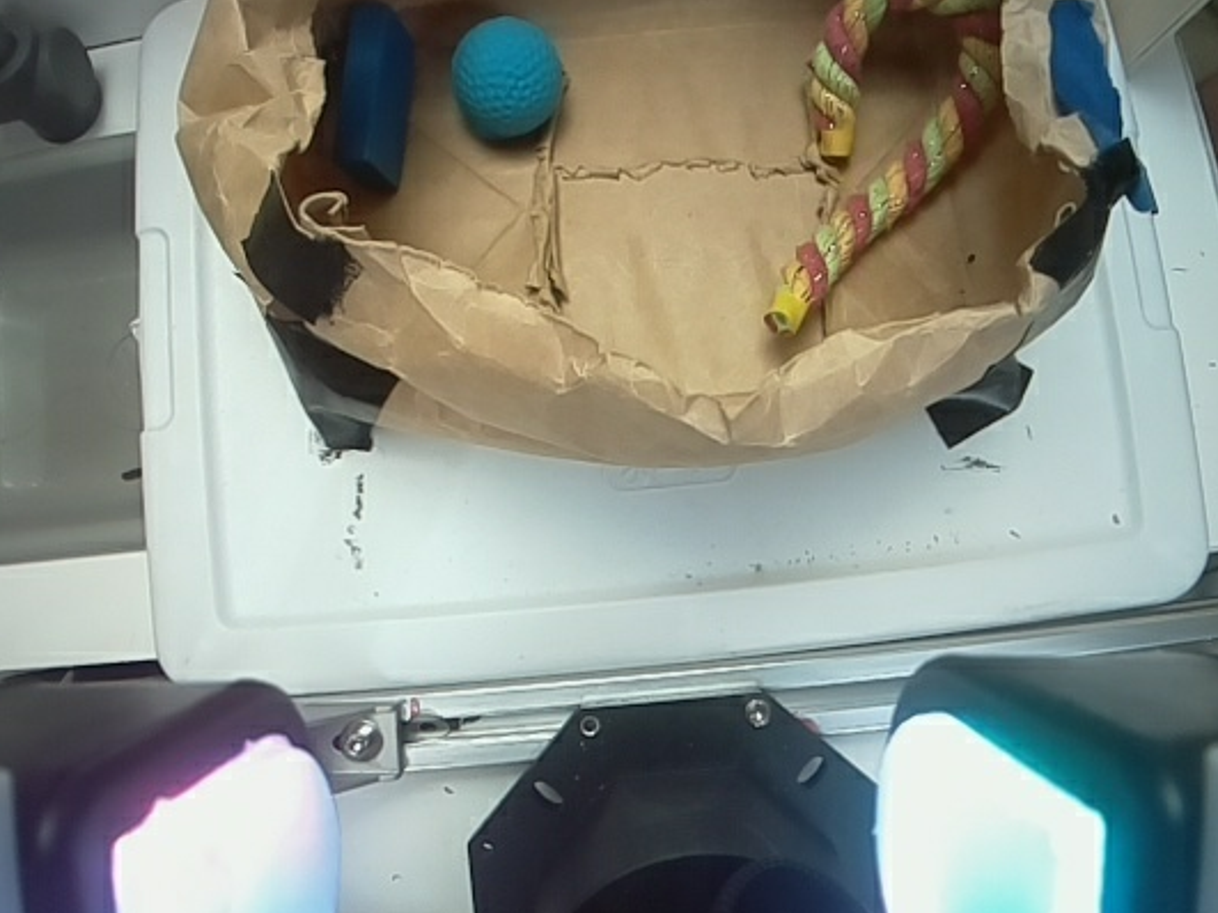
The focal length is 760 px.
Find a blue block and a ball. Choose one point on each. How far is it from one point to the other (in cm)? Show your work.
Blue block: pixel (372, 95), depth ≈ 27.0 cm
Ball: pixel (505, 76), depth ≈ 26.2 cm
Offset in the image plane ≈ 4.9 cm
Depth offset = 27.0 − 26.2 = 0.8 cm
Total distance = √(offset in the image plane² + depth offset²) = √(4.9² + 0.8²) = 5.0 cm
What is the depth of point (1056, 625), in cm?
27.8
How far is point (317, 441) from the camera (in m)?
0.289
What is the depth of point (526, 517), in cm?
28.4
